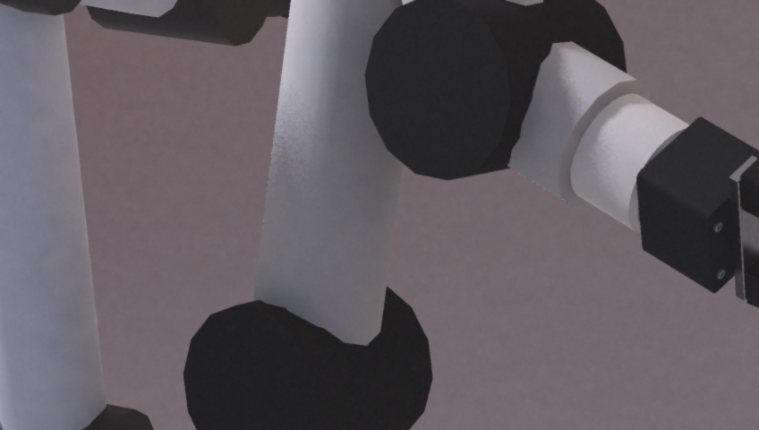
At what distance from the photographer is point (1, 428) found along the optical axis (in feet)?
5.90

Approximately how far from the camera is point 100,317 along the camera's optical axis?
2636mm

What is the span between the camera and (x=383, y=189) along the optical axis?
169.9 centimetres

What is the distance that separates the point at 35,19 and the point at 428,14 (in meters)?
0.21

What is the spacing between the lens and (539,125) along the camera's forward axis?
62.68 inches

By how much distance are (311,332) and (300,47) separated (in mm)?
145

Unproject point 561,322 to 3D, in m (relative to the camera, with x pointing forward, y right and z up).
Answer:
(2.709, 0.147, -0.087)

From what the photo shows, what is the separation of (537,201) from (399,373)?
4.731ft

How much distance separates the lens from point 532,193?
3.21 meters

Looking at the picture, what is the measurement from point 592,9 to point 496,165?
100 mm

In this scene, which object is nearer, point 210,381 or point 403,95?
point 403,95

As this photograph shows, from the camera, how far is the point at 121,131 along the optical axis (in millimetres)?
3383

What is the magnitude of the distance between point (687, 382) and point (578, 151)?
987 mm

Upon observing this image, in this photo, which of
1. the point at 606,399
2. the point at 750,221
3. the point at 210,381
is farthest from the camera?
the point at 606,399

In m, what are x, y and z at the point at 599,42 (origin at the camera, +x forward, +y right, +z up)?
(1.640, 0.107, 0.084)

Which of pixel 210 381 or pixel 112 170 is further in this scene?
pixel 112 170

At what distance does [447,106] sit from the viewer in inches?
63.27

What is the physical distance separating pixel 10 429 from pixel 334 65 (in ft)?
0.92

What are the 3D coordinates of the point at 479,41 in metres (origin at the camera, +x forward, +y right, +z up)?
(1.590, 0.047, 0.082)

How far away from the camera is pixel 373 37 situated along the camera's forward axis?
1630 millimetres

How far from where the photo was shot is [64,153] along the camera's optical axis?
1718 mm

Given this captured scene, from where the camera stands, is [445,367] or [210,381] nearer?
[210,381]

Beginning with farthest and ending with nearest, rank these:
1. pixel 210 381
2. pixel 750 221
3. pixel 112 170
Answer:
pixel 112 170, pixel 210 381, pixel 750 221
